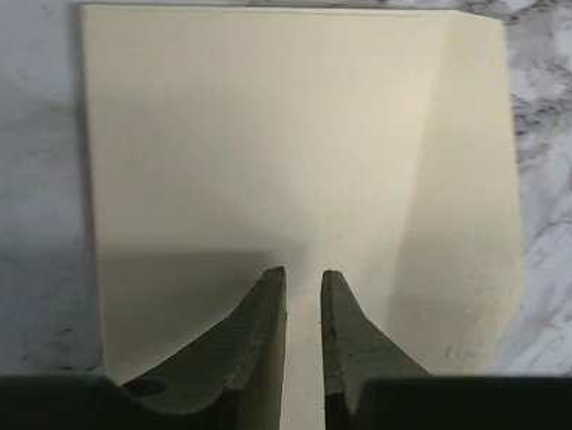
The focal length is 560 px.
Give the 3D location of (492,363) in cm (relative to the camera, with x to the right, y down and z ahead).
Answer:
(12.1, 8.7, 32.1)

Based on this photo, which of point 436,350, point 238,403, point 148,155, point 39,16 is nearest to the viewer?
point 238,403

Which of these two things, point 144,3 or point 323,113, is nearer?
point 144,3

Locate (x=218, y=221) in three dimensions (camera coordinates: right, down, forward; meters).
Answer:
(-0.017, 0.002, 0.144)

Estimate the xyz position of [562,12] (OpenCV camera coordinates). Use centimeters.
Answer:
(10.7, -7.8, 20.7)

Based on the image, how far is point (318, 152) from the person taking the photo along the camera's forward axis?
15.5cm

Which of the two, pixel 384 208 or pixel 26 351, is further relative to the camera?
pixel 384 208

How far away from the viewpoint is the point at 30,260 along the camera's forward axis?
0.118 m

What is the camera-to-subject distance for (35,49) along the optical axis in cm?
10.2

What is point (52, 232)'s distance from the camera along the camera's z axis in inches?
4.68

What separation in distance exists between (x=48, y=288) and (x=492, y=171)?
151mm

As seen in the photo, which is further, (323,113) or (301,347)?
(301,347)

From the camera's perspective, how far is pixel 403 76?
0.538 ft

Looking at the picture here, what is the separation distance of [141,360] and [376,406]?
123 mm

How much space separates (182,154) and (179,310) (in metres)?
0.043

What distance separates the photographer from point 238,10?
12.3 cm

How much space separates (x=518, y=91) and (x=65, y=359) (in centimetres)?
18.0

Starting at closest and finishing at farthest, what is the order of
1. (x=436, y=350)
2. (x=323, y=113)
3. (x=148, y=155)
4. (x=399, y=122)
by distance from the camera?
(x=148, y=155)
(x=323, y=113)
(x=399, y=122)
(x=436, y=350)

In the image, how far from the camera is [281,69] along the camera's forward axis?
0.136 meters

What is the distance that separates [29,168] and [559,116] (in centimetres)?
22.0

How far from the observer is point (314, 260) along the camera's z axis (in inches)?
6.78

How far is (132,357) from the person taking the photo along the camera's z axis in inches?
5.73
